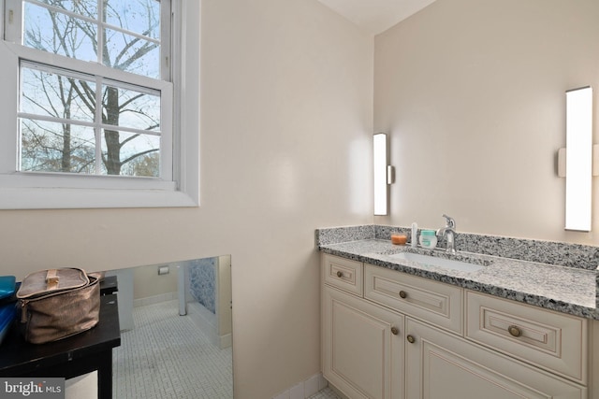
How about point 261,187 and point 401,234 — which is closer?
point 261,187

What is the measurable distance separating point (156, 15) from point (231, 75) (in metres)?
0.44

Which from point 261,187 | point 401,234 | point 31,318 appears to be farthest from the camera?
point 401,234

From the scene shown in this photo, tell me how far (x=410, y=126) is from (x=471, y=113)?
385 mm

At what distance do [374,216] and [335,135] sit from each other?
70cm

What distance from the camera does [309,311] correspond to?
177 cm

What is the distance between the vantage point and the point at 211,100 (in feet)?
4.55

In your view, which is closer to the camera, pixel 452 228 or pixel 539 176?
pixel 539 176

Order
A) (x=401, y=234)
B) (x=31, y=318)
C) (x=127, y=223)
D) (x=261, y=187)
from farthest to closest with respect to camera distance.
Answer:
(x=401, y=234) → (x=261, y=187) → (x=127, y=223) → (x=31, y=318)

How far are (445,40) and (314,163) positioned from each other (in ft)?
3.70

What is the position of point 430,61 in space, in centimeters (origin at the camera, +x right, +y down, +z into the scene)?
(86, -91, 179)

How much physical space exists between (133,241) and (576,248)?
199 centimetres

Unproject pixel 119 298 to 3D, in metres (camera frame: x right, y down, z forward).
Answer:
(-0.76, 0.42, 1.16)

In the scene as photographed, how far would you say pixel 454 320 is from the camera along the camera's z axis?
1.11m

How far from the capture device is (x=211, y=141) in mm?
1389

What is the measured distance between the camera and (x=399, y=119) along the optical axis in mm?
1973

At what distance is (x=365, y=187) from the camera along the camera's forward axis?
6.79 ft

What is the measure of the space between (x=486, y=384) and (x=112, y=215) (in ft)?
5.28

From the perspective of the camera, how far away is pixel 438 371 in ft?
3.80

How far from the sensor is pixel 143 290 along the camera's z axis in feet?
3.99

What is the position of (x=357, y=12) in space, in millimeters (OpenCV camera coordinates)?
(401, -1303, 1900)

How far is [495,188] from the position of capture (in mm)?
1511
